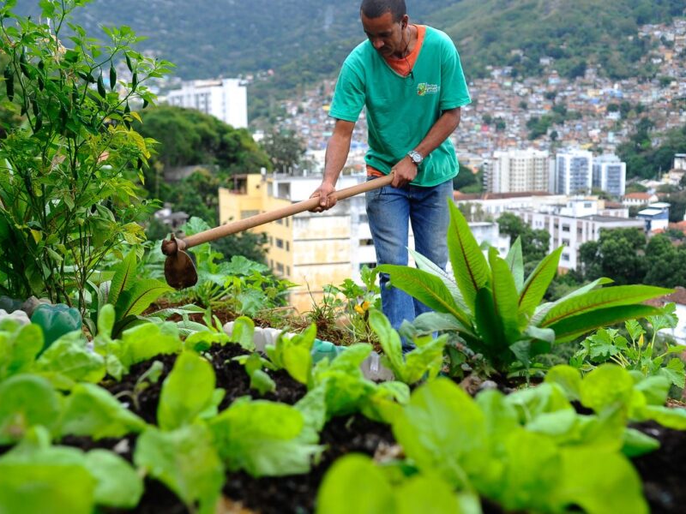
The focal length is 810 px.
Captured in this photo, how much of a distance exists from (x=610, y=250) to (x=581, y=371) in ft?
76.9

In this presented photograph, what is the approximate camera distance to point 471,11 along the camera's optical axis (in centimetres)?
5479

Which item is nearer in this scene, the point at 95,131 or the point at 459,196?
the point at 95,131

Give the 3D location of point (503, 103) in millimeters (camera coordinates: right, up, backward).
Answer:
(10310, 9870, -51340)

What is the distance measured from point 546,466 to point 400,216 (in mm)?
2157

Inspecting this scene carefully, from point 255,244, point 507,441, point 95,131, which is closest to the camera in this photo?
point 507,441

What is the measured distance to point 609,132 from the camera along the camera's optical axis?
38353 mm

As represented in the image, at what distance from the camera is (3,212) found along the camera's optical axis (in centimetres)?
234

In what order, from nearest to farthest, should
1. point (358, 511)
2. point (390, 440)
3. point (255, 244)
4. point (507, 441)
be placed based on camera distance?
1. point (358, 511)
2. point (507, 441)
3. point (390, 440)
4. point (255, 244)

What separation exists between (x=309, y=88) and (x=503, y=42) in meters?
17.4

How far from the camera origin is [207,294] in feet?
11.4

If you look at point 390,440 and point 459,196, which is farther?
point 459,196

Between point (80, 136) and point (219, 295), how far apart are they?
1.30m

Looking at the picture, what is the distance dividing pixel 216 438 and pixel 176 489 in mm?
159

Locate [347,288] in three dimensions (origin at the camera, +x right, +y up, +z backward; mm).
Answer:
(19, -123, -3169)

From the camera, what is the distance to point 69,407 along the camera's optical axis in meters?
1.00

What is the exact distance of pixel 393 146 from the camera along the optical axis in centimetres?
298

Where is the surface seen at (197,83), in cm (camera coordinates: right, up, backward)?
(-1335, 1596, -7443)

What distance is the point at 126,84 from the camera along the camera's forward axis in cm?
224

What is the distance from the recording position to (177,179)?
136 ft

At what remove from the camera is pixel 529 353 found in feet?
5.37

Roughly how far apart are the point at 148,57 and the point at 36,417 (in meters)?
1.58

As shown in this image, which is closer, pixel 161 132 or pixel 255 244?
pixel 255 244
